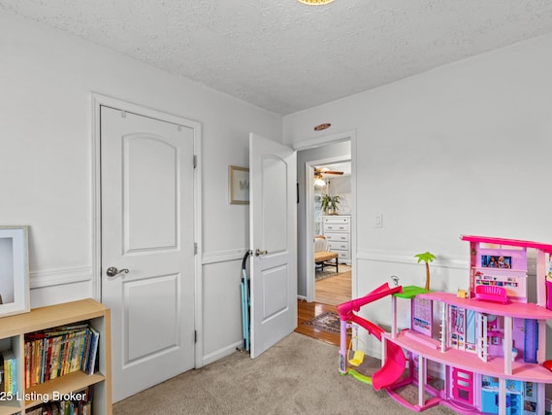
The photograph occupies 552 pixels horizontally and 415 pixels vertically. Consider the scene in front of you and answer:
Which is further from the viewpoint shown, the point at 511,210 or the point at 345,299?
the point at 345,299

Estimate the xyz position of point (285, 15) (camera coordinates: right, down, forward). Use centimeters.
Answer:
(6, -111, 166)

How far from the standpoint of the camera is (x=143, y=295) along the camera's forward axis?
2200 millimetres

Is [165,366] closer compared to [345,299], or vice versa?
[165,366]

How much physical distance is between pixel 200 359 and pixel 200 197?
1.40m

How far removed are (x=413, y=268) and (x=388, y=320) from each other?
0.53 meters

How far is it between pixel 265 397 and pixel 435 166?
2.20 m

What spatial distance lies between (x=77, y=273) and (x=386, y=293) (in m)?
2.14

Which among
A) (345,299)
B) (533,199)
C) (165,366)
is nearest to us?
(533,199)

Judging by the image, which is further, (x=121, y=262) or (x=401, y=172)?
(x=401, y=172)

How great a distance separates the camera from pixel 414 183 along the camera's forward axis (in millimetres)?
2405

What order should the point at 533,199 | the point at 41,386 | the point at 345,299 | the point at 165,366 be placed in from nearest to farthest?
the point at 41,386
the point at 533,199
the point at 165,366
the point at 345,299

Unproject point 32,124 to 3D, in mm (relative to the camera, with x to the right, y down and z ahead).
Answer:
(-1433, -487, 1759)

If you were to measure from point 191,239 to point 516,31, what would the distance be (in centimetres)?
276

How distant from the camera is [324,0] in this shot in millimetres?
1471

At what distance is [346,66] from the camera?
2252 millimetres

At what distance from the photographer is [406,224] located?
2.44 meters

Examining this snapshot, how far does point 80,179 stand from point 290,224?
2.01 metres

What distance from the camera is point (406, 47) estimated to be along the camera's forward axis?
198 cm

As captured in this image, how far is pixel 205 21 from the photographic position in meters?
1.74

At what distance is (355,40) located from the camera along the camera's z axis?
1.90 m

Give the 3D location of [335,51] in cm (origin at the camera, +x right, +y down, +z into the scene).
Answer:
(43, -111, 205)

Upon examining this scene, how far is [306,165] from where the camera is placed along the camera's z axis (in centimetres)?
443
